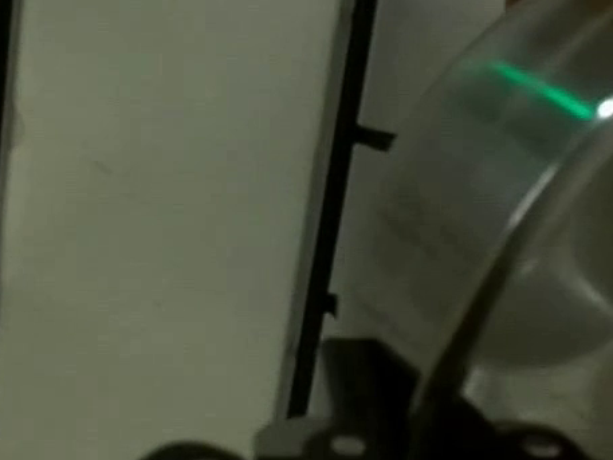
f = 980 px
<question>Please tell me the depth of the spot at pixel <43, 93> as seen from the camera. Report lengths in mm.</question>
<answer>Around 308 mm.</answer>
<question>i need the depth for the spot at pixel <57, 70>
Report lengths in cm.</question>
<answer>Around 30.7 cm.</answer>
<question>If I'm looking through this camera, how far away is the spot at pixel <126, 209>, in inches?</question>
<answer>Around 12.7 in.</answer>
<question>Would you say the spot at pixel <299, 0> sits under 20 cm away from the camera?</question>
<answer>No.</answer>
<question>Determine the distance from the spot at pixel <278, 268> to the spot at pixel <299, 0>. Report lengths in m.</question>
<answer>Around 0.088 m.</answer>
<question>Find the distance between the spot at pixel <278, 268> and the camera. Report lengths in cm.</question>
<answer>Around 33.9 cm.</answer>
